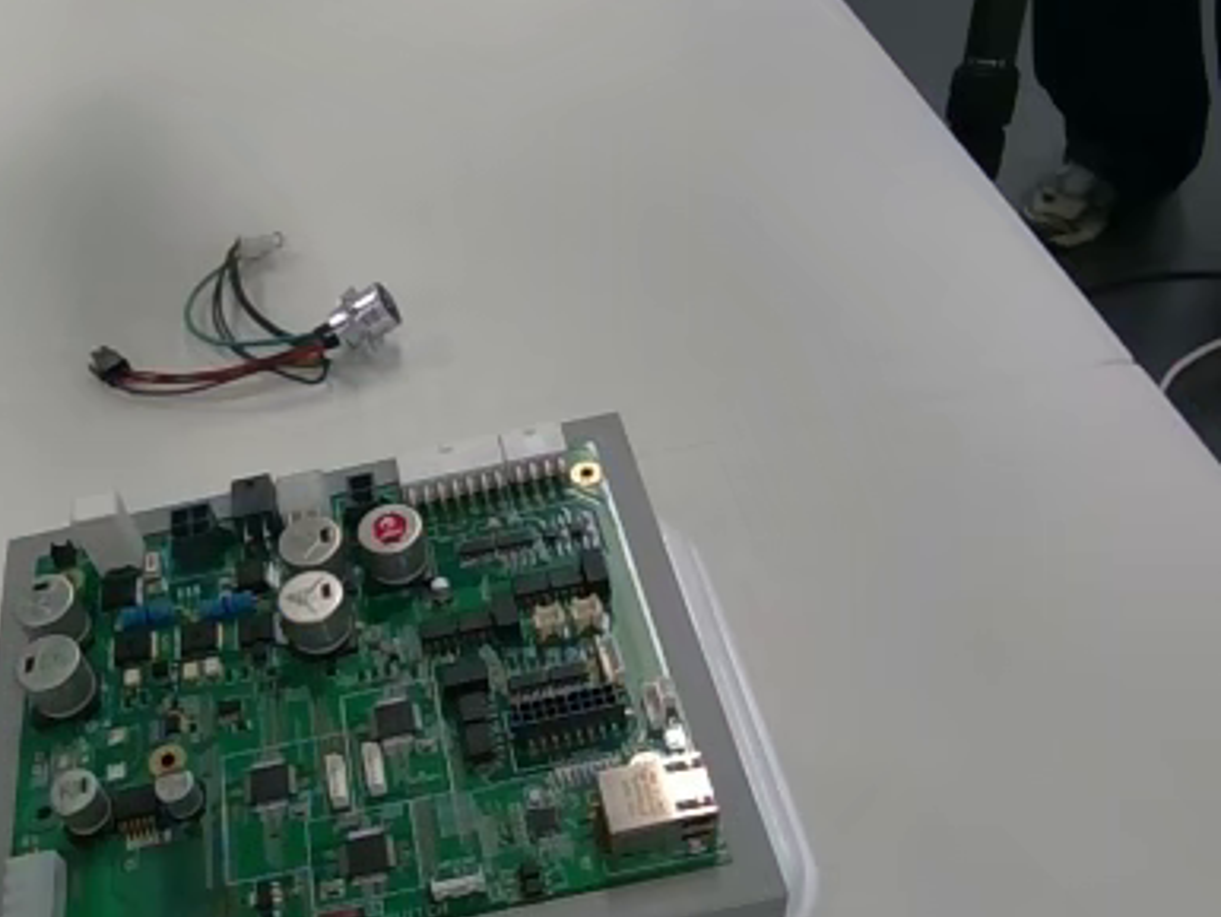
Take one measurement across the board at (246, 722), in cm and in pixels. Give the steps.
True size ≈ 17.0 cm
Endpoints: (20, 767), (658, 643)
Apparent size = √((658 − 20)² + (767 − 643)²) = 650 px
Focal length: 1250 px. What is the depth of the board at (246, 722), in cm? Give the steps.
Depth = focal length × true size / apparent size = 1250 × 17.0 / 650 = 32.7 cm
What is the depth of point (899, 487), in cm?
53.1
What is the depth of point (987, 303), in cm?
60.1
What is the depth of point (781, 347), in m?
0.60
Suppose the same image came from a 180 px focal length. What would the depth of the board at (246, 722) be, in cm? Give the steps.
Depth = focal length × true size / apparent size = 180 × 17.0 / 650 = 4.7 cm
